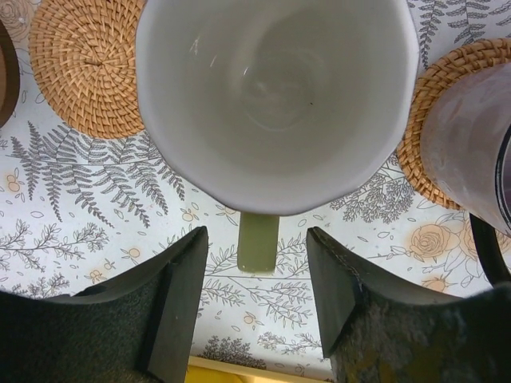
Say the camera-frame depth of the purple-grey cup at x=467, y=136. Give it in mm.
143
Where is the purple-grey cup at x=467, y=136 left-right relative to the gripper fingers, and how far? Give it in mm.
right by 97
